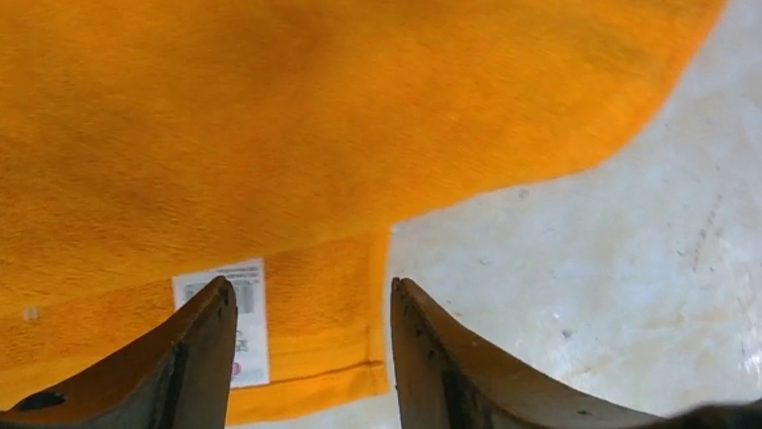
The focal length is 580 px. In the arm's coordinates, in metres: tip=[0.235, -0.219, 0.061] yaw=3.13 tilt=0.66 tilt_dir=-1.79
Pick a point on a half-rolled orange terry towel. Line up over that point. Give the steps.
Half-rolled orange terry towel: pixel (89, 98)
Going straight down, the gripper lands at: (292, 250)
Gap right in the picture ≈ -0.059 m
Gap up in the picture ≈ 0.049 m
Picture right, in the arm's axes = (cos(yaw), sin(yaw)) = (cos(3.13), sin(3.13)) = (-1.000, 0.012)
Picture up, in the arm's axes = (-sin(yaw), cos(yaw)) = (-0.012, -1.000)
Move = gap right × picture right + gap up × picture up = -0.059 × (-1.000, 0.012) + 0.049 × (-0.012, -1.000) = (0.058, -0.050) m
Goal = tip + move = (0.235, -0.219) + (0.058, -0.050) = (0.293, -0.269) m
Distance to move = √(0.058² + (-0.050)²) = 0.077 m
Lined up before moving (within 0.02 m)? 0.077 ≥ 0.02, so no
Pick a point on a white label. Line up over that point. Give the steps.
White label: pixel (246, 279)
Going straight down, the gripper lands at: (292, 250)
Gap right in the picture ≈ -0.015 m
Gap up in the picture ≈ -0.010 m
Picture right, in the arm's axes = (cos(yaw), sin(yaw)) = (cos(3.13), sin(3.13)) = (-1.000, 0.012)
Picture up, in the arm's axes = (-sin(yaw), cos(yaw)) = (-0.012, -1.000)
Move = gap right × picture right + gap up × picture up = -0.015 × (-1.000, 0.012) + (-0.010) × (-0.012, -1.000) = (0.015, 0.010) m
Goal = tip + move = (0.235, -0.219) + (0.015, 0.010) = (0.250, -0.209) m
Distance to move = √(0.015² + 0.010²) = 0.018 m
Lined up before moving (within 0.02 m)? 0.018 < 0.02, so yes
